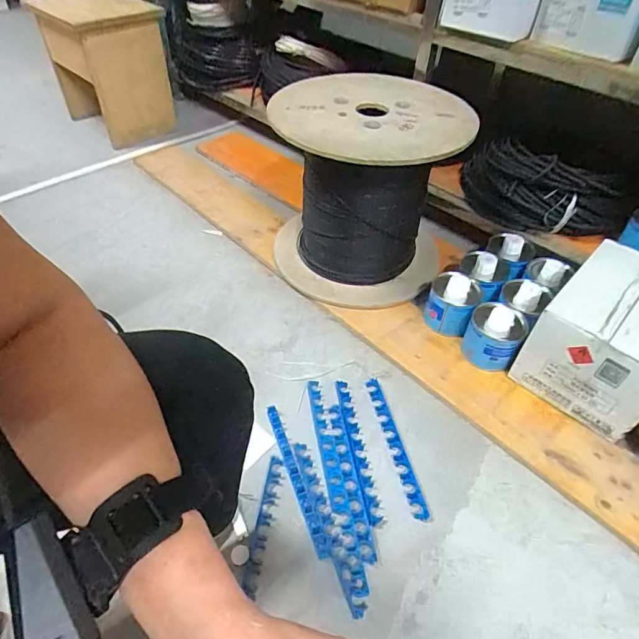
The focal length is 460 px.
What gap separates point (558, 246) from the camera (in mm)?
993

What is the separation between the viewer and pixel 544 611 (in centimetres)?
60.9

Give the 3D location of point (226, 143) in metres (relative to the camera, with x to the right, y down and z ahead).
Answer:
(-0.292, -0.554, 1.441)

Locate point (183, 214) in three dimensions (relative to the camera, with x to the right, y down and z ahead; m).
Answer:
(-0.359, -0.278, 1.210)

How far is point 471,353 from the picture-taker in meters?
0.864

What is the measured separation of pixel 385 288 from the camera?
3.278ft

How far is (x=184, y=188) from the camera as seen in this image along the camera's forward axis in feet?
4.220

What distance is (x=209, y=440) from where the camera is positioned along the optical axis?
0.394 metres

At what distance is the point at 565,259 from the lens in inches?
38.74

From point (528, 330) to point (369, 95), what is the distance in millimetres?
524

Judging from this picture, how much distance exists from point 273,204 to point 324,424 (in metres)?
0.671

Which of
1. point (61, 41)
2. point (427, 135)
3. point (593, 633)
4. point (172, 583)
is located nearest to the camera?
point (172, 583)

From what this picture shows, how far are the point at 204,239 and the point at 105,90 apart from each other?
646 millimetres

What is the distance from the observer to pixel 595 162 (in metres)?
0.930

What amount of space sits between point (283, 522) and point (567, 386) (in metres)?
0.515

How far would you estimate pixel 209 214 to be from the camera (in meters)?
1.195

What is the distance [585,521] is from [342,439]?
0.385 meters

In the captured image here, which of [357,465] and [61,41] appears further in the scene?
[61,41]

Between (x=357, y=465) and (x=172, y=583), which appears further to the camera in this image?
(x=357, y=465)

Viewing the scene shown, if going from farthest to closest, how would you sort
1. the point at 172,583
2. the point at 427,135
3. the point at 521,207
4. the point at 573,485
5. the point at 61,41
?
the point at 61,41, the point at 521,207, the point at 427,135, the point at 573,485, the point at 172,583

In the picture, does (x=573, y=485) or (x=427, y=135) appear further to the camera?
(x=427, y=135)

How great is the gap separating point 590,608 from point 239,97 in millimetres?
1531

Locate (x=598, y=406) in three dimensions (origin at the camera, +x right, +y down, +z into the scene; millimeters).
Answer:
(458, 143, 750)
